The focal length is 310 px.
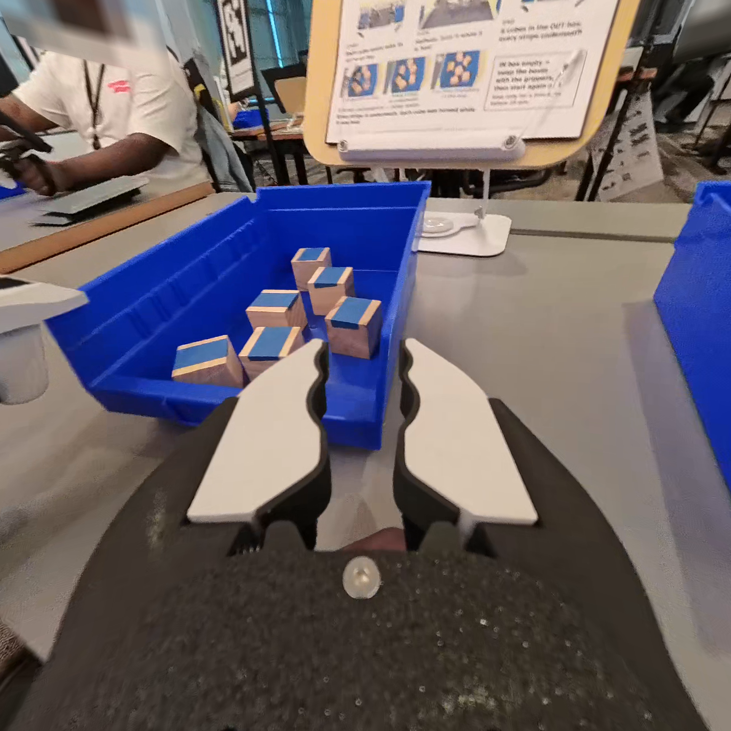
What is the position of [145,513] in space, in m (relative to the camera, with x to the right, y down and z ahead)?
(-0.044, 0.030, 0.062)

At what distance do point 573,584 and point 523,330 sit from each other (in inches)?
10.95

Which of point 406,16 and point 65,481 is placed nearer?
point 65,481

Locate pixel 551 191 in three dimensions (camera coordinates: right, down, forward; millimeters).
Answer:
(1754, -1639, 2892)

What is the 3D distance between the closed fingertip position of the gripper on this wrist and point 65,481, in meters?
0.237

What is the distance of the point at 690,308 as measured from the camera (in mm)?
240

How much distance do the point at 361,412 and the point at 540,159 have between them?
0.336 m

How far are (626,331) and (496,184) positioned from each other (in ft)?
5.877

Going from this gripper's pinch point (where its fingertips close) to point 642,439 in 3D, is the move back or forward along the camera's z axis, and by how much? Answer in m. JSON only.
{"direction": "forward", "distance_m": 0.057}

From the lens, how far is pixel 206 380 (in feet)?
0.764

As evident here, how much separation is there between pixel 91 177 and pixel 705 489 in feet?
4.506

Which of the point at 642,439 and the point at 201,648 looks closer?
the point at 201,648

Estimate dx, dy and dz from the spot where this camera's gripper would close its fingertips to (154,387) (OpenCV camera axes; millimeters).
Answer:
(-134, 24, 53)

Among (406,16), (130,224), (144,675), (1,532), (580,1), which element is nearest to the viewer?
(144,675)

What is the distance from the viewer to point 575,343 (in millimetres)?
275

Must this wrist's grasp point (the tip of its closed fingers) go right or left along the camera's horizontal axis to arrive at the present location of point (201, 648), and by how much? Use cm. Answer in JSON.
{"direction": "left", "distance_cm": 2.2}

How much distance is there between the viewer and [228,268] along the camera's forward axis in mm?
328

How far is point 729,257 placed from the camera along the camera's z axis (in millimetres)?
201

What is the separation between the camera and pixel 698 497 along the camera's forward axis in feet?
0.566

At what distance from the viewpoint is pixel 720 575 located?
0.146 m

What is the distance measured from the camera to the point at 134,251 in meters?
0.544

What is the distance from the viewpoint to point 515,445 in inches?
3.06

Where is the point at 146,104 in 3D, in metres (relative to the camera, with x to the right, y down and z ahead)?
(-0.696, -0.828, 0.973)

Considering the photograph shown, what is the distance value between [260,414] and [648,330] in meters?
0.349

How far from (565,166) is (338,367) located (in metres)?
4.360

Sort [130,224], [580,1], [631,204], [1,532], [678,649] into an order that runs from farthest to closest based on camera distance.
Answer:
[130,224] → [631,204] → [580,1] → [1,532] → [678,649]

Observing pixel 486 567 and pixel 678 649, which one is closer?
pixel 486 567
